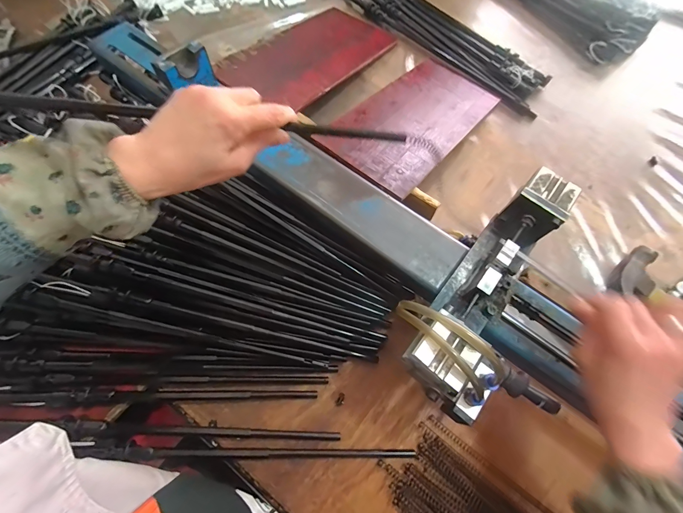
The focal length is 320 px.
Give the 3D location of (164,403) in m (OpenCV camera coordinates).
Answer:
(-0.223, 0.185, 0.402)

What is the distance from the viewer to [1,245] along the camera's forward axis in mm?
211

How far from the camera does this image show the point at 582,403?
31.5cm

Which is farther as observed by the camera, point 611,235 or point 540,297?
point 611,235

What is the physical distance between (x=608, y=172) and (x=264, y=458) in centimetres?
72.6

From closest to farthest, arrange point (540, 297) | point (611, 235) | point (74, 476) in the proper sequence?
point (74, 476), point (540, 297), point (611, 235)

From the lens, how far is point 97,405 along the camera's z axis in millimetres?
380

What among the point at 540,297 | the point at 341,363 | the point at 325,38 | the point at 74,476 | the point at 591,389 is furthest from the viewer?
the point at 325,38

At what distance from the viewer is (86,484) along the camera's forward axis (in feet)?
0.75

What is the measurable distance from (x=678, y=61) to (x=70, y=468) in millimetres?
1173

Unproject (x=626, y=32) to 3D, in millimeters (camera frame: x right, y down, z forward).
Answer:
(573, -451, 643)

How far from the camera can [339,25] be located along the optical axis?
2.121 feet

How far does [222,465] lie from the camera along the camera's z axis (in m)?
0.38

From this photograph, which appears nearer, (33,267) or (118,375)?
(33,267)

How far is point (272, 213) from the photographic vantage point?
46.6cm

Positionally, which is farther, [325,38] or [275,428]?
[325,38]

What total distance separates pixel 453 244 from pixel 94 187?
376 millimetres

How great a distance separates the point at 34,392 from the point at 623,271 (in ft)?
2.59

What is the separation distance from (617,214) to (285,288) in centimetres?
57.3

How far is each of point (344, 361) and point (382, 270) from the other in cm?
13.2

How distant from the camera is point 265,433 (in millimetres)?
398

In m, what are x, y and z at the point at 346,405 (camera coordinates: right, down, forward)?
(0.007, 0.193, 0.414)

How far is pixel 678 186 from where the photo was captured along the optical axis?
0.56 meters
